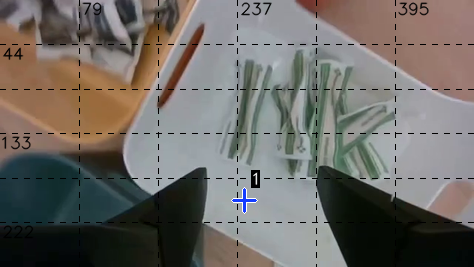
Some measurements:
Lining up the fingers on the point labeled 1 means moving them 0.5 centimeters left and 7.4 centimeters down.
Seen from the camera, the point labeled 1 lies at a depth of 21.3 centimeters.
